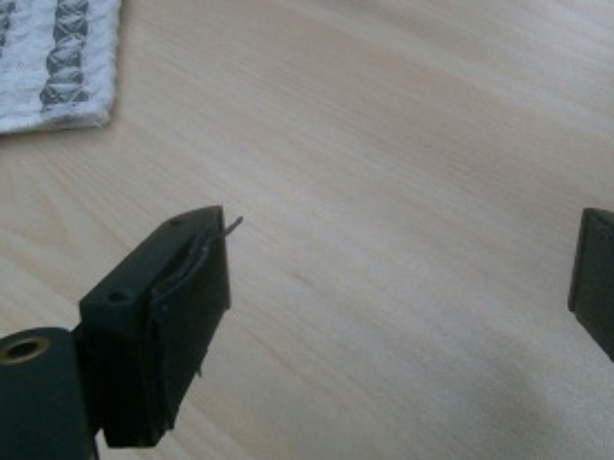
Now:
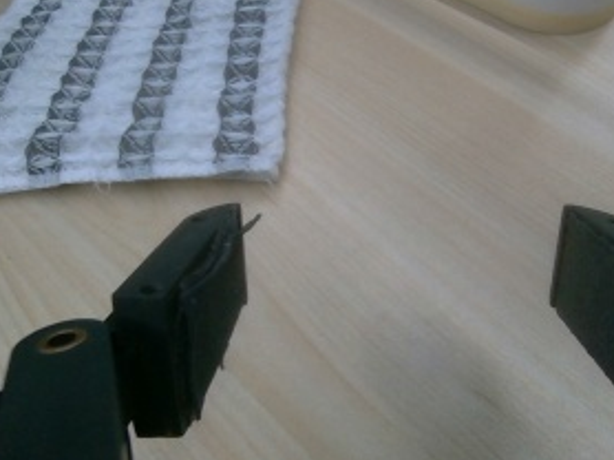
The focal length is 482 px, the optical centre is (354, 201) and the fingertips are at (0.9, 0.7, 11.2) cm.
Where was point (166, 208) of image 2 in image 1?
[1, 163]
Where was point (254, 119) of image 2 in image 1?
[83, 71]
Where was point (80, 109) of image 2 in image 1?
out of view
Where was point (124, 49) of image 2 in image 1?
out of view
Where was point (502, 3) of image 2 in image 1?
out of view
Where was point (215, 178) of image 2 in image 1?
[46, 128]
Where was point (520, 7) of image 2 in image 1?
out of view
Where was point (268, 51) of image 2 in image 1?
[96, 9]
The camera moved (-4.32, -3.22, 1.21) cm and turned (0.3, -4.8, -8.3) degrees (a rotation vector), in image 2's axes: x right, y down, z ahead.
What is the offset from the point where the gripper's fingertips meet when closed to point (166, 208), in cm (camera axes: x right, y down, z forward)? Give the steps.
In image 1: (1, 163)
Lens distortion: small
Without the rotation = (1, 163) rotated by (-0.3, 4.8, 8.3) degrees = (68, 123)
Parallax in x = 68 - 166 = -98 px
Pixels from centre = 68 - 354 = -286 px
Depth = (focal length * move right - pixels from centre * move ahead) / parallax = (482 * (-4.32) - (-286) * 1.21) / (-98) = (-2082.24 - (-346.06)) / (-98) = -1736.18 / (-98) = 17.7 cm
Right of the camera = (x - centre x) * depth / focal length = (166 - 354) * 17.7 / 482 = -6.9 cm
Down from the camera = (y - centre y) * depth / focal length = (208 - 201) * 17.7 / 482 = 0.3 cm
From the fingertips = (right, down, depth) - fingertips = (-6.9, 0.3, 17.7) - (0.9, 0.7, 11.2) = (-7.8, -0.4, 6.5) cm
Between the fingers? no
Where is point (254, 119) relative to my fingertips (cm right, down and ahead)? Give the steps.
In image 1: (83, 71)
Lens distortion: small
Without the rotation = (83, 71) rotated by (-0.3, 4.8, 8.3) degrees = (154, 46)
Parallax in x = 154 - 254 = -100 px
Pixels from centre = 154 - 354 = -200 px
Depth = (focal length * move right - pixels from centre * move ahead) / parallax = (482 * (-4.32) - (-200) * 1.21) / (-100) = (-2082.24 - (-242)) / (-100) = -1840.24 / (-100) = 18.4 cm
Right of the camera = (x - centre x) * depth / focal length = (254 - 354) * 18.4 / 482 = -3.8 cm
Down from the camera = (y - centre y) * depth / focal length = (119 - 201) * 18.4 / 482 = -3.1 cm
From the fingertips = (right, down, depth) - fingertips = (-3.8, -3.1, 18.4) - (0.9, 0.7, 11.2) = (-4.7, -3.8, 7.2) cm
Between the fingers? no
